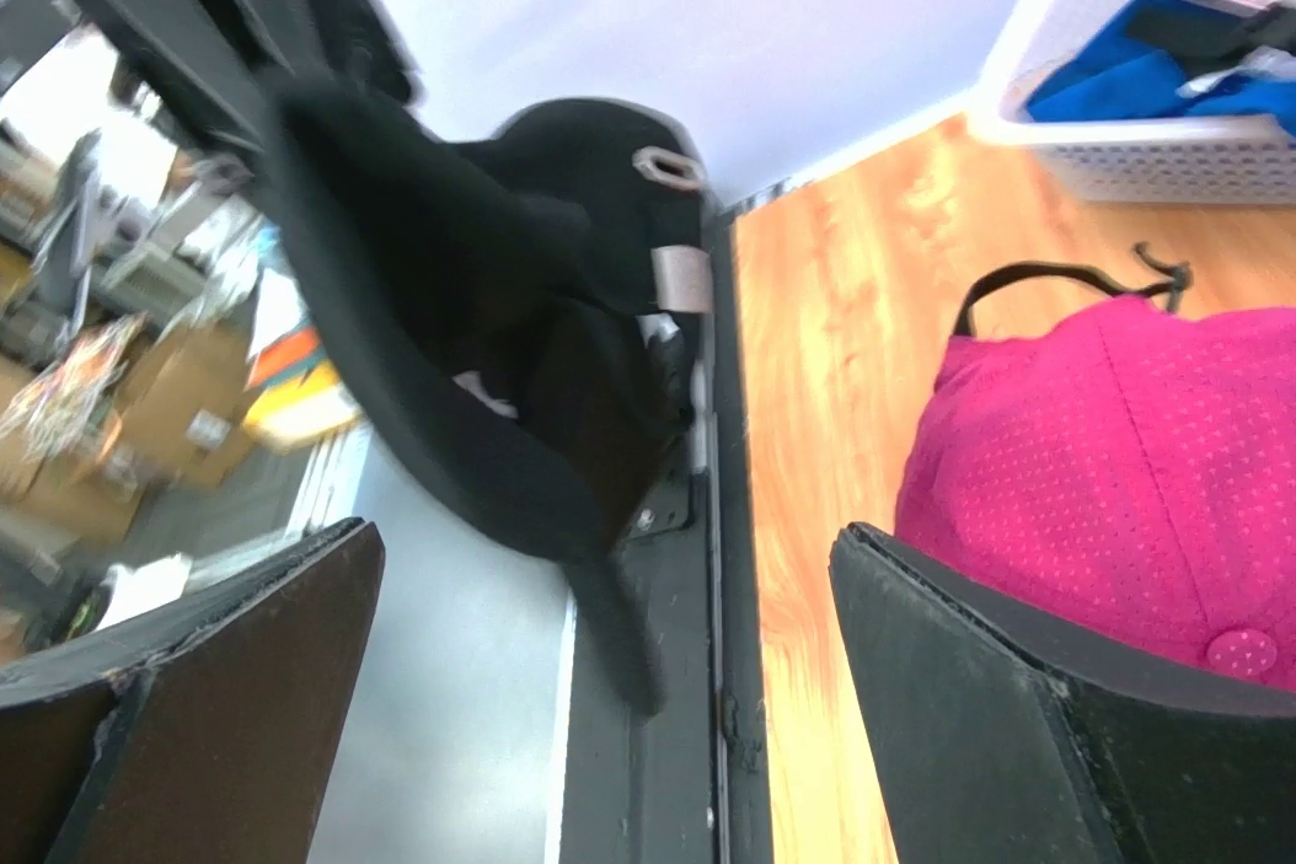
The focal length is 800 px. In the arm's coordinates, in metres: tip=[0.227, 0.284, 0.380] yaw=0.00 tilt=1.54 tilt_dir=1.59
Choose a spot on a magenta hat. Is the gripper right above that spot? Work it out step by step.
Magenta hat: at (1194, 481)
Spot straight below the gripper: (1009, 851)
Offset right in the picture ≈ 0.108 m
Offset up in the picture ≈ 0.041 m
Picture right, in the arm's axes = (cos(yaw), sin(yaw)) = (cos(0.00), sin(0.00)) = (1.000, 0.000)
Picture up, in the arm's axes = (-sin(yaw), cos(yaw)) = (0.000, 1.000)
Move = offset right * picture right + offset up * picture up = 0.108 * (1.000, 0.000) + 0.041 * (0.000, 1.000) = (0.108, 0.041) m
Target = tip + move = (0.227, 0.284) + (0.108, 0.041) = (0.335, 0.325) m
Distance to move = sqrt(0.108^2 + 0.041^2) = 0.116 m
Lined up (within 0.02 m)? 0.116 >= 0.02, so no
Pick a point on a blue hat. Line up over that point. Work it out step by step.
Blue hat: at (1251, 85)
Spot straight below the gripper: (1009, 851)
Offset right in the picture ≈ 0.220 m
Offset up in the picture ≈ 0.280 m
Picture right, in the arm's axes = (cos(yaw), sin(yaw)) = (cos(0.00), sin(0.00)) = (1.000, 0.000)
Picture up, in the arm's axes = (-sin(yaw), cos(yaw)) = (0.000, 1.000)
Move = offset right * picture right + offset up * picture up = 0.220 * (1.000, 0.000) + 0.280 * (0.000, 1.000) = (0.220, 0.280) m
Target = tip + move = (0.227, 0.284) + (0.220, 0.280) = (0.447, 0.564) m
Distance to move = sqrt(0.220^2 + 0.280^2) = 0.356 m
Lined up already (within 0.02 m)? 0.356 >= 0.02, so no
